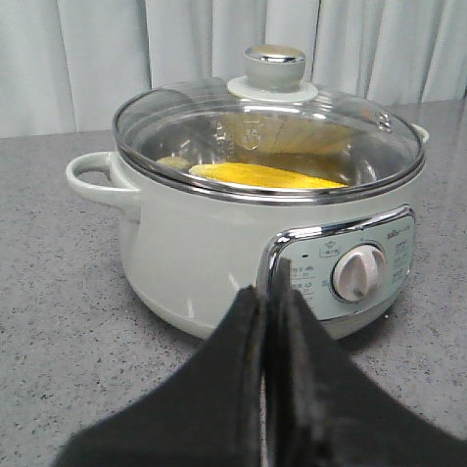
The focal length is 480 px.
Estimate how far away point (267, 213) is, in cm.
28.5
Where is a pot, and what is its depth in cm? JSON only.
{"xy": [268, 200], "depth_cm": 28.2}
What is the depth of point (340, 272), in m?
0.301
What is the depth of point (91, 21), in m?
0.685
